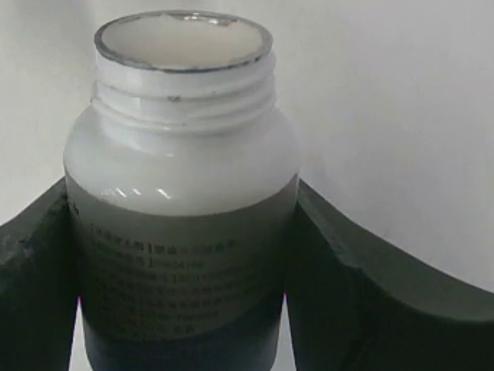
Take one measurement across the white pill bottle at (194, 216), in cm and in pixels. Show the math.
True span ≈ 4.4 cm
Endpoints: (71, 203), (287, 226)
Span in the image = √((287 - 71)² + (226 - 203)²) = 217 px
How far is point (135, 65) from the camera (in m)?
0.10
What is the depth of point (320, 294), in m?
0.10
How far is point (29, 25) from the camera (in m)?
0.34
